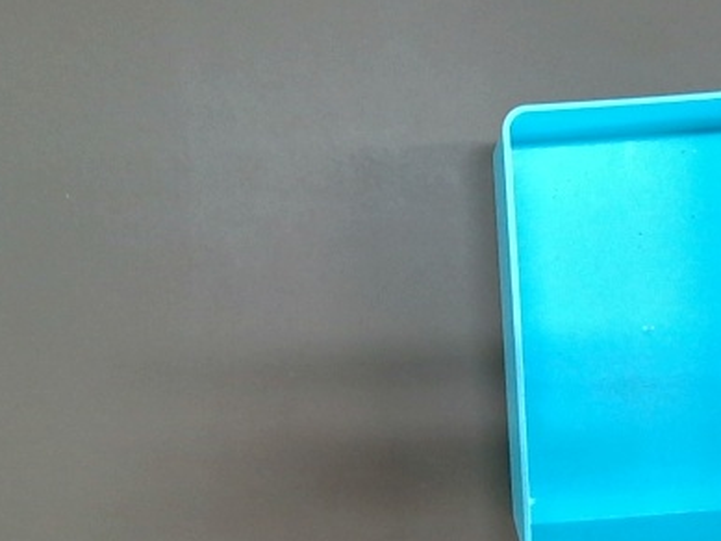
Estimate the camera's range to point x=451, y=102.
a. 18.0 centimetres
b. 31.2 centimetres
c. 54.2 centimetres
c
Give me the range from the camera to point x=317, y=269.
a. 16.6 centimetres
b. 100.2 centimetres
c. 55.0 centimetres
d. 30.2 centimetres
c
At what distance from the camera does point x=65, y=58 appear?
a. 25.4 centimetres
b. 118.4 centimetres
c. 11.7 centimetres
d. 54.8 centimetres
d
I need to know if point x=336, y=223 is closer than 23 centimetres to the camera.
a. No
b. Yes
a
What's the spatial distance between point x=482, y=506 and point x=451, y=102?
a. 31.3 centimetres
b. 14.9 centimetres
a
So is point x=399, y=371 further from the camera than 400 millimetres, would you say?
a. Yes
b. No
a
